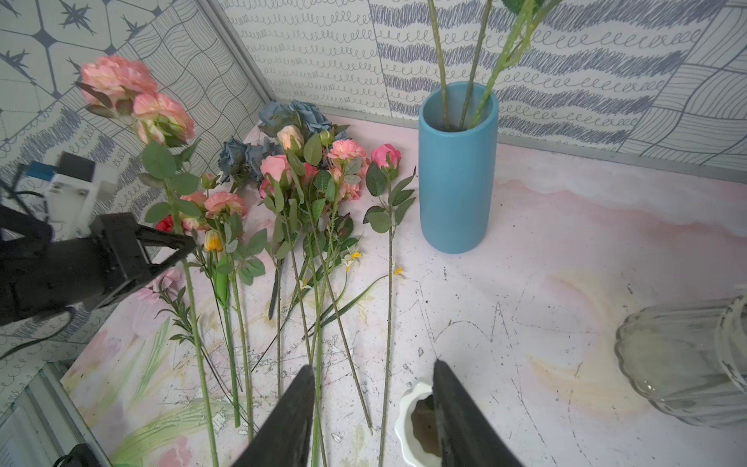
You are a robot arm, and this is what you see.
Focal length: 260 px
For the pink flower at pixel (385, 150) and the blue vase at pixel (457, 154) to be equally far from the camera by moving only the blue vase at pixel (457, 154), should the blue vase at pixel (457, 154) go away from the camera or toward the camera?
Answer:
away from the camera
Moving straight at a fixed speed, which of the pink flower at pixel (385, 150) or the small white vase at pixel (421, 386) would take the camera more seconds to touch?
Answer:
the pink flower
